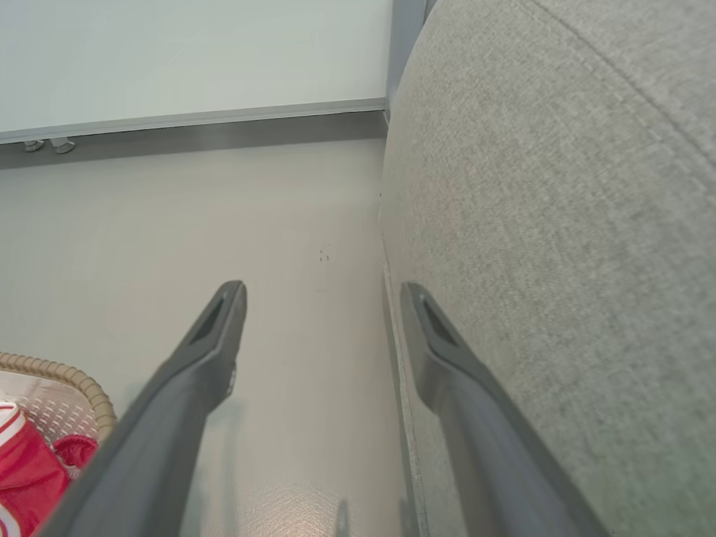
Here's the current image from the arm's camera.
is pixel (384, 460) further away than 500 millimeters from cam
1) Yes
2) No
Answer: 2) No
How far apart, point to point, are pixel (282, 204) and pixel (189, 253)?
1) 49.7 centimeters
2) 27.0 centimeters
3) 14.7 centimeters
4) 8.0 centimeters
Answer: 3) 14.7 centimeters
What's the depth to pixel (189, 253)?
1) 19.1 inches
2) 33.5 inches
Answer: 1) 19.1 inches
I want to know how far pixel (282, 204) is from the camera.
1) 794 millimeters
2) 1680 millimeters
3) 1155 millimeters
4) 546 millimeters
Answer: 4) 546 millimeters
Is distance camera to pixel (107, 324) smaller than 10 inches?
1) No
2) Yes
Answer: 1) No
